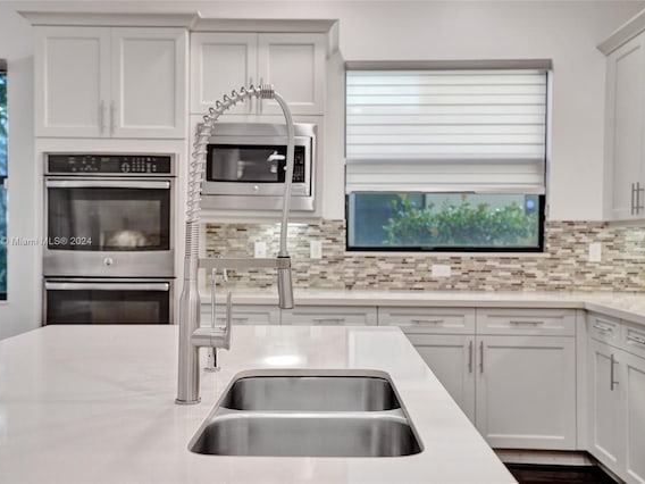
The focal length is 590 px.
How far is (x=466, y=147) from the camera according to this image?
12.5 feet

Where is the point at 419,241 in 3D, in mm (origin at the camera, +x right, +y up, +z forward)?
(643, 4, 3903)

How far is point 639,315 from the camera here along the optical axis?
8.32 feet

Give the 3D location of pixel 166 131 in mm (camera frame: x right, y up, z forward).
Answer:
(-876, 621, 3273)

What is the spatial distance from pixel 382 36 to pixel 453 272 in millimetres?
1582

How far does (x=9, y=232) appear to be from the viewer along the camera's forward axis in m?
3.78

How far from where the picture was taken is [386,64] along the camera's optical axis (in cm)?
377

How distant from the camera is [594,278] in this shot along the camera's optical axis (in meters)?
3.74

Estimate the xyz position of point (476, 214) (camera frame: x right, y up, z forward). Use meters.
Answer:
(1.01, 0.18, 3.88)

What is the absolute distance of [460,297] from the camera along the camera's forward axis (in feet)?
10.8

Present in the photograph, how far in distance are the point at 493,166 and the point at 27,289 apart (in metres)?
3.14

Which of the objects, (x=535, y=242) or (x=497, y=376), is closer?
(x=497, y=376)

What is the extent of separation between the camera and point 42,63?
3248mm

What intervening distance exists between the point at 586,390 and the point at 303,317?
60.8 inches

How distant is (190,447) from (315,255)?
2.85m

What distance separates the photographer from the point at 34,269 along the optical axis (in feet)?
12.4

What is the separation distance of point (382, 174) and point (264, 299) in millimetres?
1220

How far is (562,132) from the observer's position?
3728mm

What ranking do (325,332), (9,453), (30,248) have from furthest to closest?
(30,248) → (325,332) → (9,453)

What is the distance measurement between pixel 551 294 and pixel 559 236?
1.47 feet

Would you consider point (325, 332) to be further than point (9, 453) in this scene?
Yes

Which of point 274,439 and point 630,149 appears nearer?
point 274,439

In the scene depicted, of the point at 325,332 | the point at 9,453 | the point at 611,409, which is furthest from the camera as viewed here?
the point at 611,409
